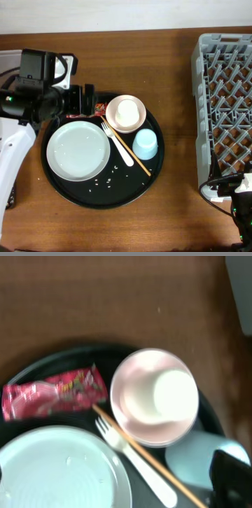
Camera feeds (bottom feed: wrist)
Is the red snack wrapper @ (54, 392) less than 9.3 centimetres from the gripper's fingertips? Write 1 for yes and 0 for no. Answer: 0
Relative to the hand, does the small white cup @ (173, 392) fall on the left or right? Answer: Right.
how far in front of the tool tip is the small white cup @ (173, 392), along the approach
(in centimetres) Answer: 14.9 centimetres.
